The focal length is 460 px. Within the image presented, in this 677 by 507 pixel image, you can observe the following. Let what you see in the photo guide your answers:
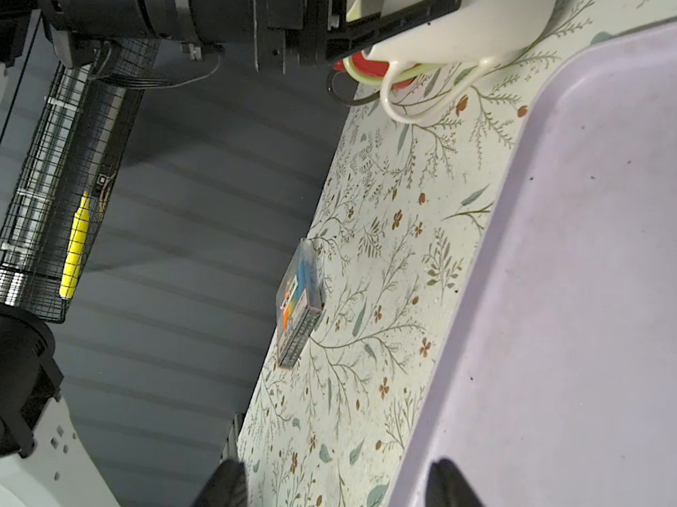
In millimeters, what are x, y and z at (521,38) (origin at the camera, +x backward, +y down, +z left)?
(-268, -122, -110)

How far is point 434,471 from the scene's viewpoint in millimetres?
91

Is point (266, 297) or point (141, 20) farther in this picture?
point (266, 297)

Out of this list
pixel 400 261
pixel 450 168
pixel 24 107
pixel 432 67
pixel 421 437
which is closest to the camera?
pixel 421 437

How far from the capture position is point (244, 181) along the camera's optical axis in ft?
2.36

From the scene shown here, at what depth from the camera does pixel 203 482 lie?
79.8cm

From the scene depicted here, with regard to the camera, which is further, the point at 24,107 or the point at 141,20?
the point at 24,107

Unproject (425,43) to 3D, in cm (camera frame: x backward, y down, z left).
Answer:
(-26.1, -11.6, -5.0)

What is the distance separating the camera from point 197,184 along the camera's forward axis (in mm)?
700

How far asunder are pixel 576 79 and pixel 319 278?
386 millimetres

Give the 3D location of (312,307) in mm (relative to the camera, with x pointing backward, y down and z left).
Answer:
(-519, 54, 30)

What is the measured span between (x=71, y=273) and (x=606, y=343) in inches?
21.60

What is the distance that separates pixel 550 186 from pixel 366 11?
0.429 feet

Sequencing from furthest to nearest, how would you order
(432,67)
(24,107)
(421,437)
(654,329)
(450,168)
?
(24,107), (432,67), (450,168), (421,437), (654,329)

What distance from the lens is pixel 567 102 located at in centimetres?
23.8

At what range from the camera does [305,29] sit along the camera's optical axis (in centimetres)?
21.1

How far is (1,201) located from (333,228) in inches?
18.10

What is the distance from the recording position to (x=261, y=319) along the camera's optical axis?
2.527ft

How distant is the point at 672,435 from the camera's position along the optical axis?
153 millimetres

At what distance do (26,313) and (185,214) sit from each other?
0.36 meters

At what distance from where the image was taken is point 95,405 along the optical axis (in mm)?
731

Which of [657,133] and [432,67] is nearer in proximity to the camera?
[657,133]

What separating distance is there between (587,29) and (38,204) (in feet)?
2.21
